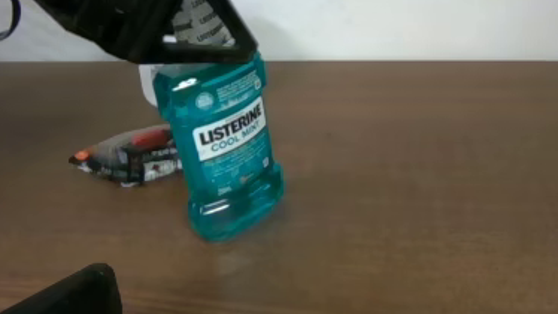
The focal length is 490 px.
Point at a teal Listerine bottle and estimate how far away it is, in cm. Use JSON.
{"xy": [208, 91], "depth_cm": 31.2}
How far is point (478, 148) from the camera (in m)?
0.44
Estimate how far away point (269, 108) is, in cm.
53.4
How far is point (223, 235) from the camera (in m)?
0.35
